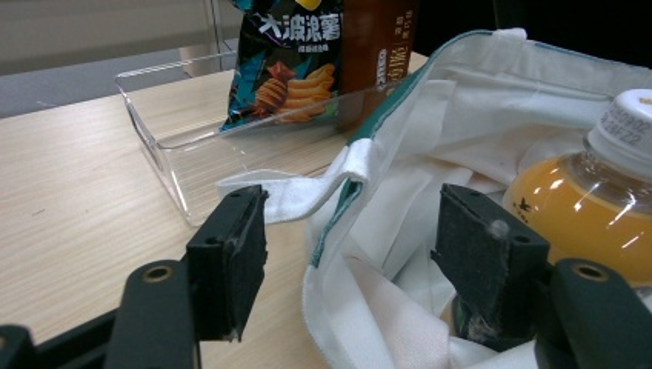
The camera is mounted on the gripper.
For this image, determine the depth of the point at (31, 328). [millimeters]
About 205 mm.
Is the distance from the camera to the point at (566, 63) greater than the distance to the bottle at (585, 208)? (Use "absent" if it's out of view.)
Yes.
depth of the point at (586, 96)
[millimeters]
About 264 mm.
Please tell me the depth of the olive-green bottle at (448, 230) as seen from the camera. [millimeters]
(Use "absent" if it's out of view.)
absent
